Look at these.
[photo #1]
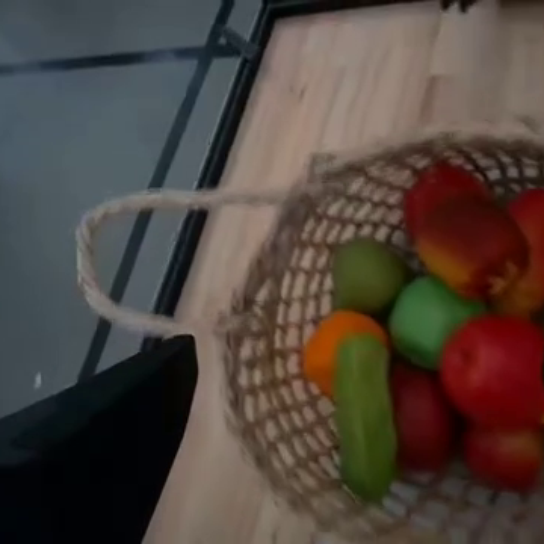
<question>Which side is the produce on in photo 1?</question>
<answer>right</answer>
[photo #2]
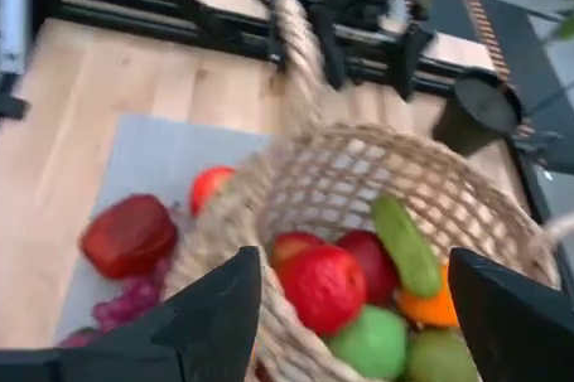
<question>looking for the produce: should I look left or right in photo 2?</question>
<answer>right</answer>
